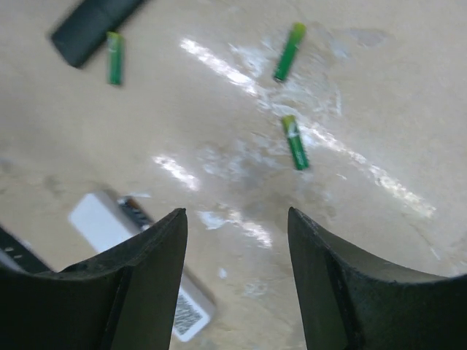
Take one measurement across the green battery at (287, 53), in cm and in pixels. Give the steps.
Actual size: about 4.5 cm
Edges: (276, 80), (301, 24)
Size in pixels = sqrt((301 - 276)^2 + (80 - 24)^2) = 61 px
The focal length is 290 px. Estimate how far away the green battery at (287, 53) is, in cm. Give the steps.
Depth = focal length * actual size / size in pixels = 290 * 4.5 / 61 = 21.4 cm
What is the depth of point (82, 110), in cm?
26.2
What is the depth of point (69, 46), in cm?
24.7
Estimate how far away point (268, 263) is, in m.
0.239
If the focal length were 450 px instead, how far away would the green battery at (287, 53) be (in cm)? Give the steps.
Depth = focal length * actual size / size in pixels = 450 * 4.5 / 61 = 33.2 cm
